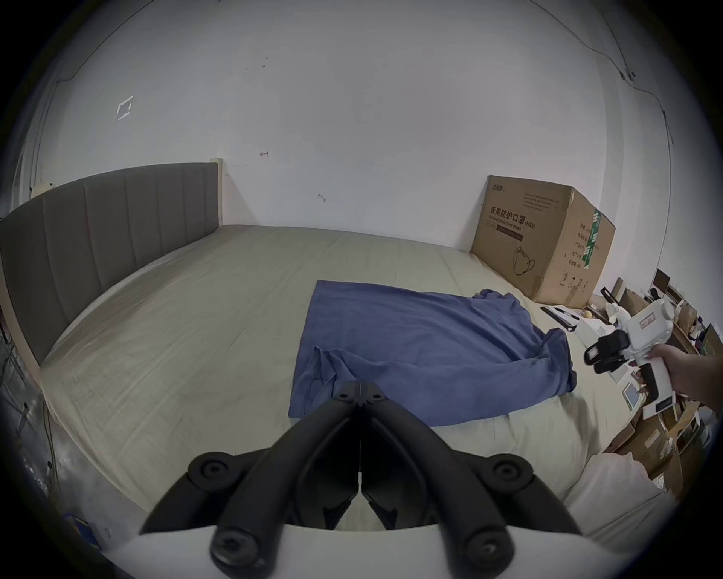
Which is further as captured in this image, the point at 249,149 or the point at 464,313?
the point at 249,149

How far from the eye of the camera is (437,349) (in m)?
0.380

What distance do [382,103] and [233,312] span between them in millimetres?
1138

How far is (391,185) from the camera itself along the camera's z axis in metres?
1.030

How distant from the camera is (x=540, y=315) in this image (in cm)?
58.8

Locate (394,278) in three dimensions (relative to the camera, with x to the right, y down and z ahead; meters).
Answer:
(0.100, -0.037, 0.646)

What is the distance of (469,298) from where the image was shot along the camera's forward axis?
55.9cm

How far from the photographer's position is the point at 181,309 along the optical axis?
1.166 feet

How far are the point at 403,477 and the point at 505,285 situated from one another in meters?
0.946

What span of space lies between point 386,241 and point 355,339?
0.759m

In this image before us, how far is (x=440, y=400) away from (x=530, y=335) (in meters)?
0.359

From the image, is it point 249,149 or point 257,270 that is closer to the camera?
point 257,270

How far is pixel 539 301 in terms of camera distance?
0.696 m

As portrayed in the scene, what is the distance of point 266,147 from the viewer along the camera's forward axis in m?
0.878

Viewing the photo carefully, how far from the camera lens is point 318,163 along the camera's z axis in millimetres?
950

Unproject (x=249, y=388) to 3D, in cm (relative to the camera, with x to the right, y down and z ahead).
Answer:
(-15.7, 13.6, 25.1)

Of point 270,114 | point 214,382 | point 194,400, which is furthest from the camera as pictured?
point 270,114

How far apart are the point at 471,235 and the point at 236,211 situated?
139.4 centimetres

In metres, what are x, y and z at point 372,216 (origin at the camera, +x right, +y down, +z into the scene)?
(0.059, -0.399, 1.105)

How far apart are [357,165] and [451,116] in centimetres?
60.4

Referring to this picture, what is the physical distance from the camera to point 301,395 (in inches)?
10.14

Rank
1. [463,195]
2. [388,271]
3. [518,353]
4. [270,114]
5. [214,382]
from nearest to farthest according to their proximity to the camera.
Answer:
[214,382] < [518,353] < [388,271] < [270,114] < [463,195]
